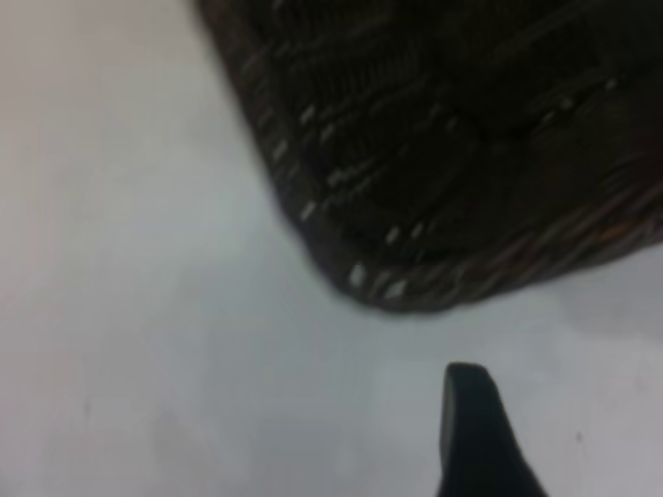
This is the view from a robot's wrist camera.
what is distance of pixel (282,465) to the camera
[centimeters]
about 32.9 centimeters
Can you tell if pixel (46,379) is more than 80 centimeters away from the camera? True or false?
false
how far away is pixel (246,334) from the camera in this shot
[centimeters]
about 32.2 centimeters
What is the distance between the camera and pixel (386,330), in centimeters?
about 28.9 centimeters
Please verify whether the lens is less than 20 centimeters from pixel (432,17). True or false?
false
